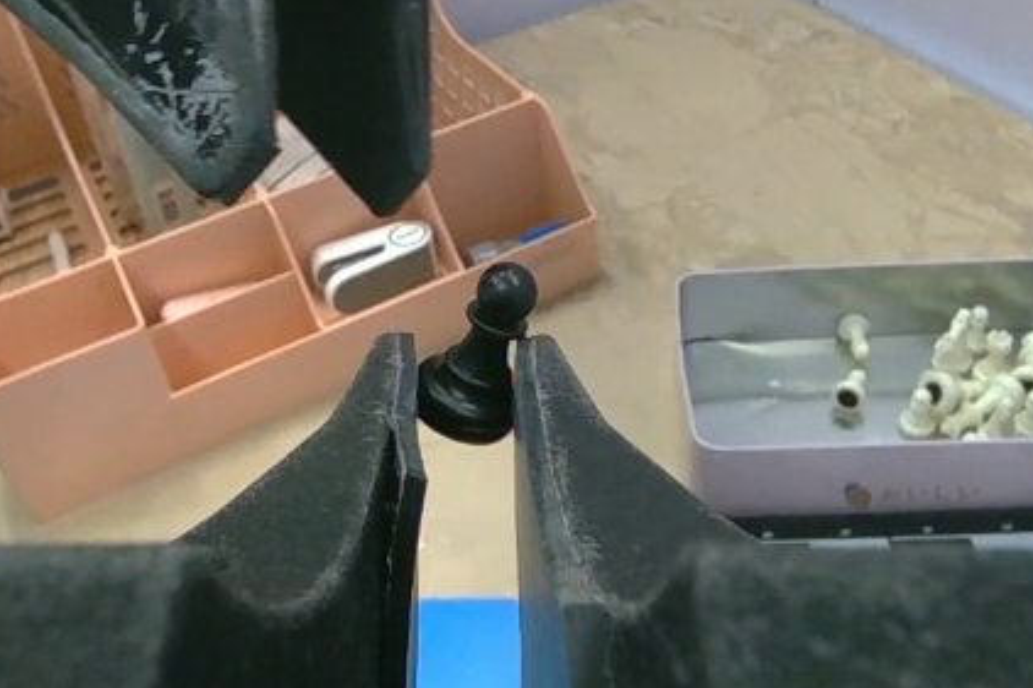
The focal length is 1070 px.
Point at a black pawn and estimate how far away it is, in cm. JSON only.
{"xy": [463, 375], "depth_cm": 13.9}
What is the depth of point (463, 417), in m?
0.138
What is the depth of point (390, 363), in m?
0.128
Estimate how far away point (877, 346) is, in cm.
53.2
